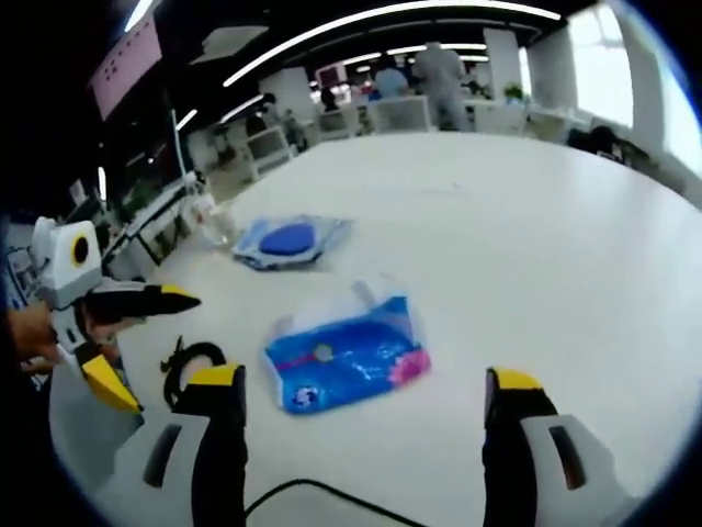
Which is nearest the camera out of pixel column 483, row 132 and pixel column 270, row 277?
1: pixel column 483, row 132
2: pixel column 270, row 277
2: pixel column 270, row 277
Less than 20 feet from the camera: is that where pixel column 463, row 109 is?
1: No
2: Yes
2: Yes
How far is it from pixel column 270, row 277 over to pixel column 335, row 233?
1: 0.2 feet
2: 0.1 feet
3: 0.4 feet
3: 0.4 feet
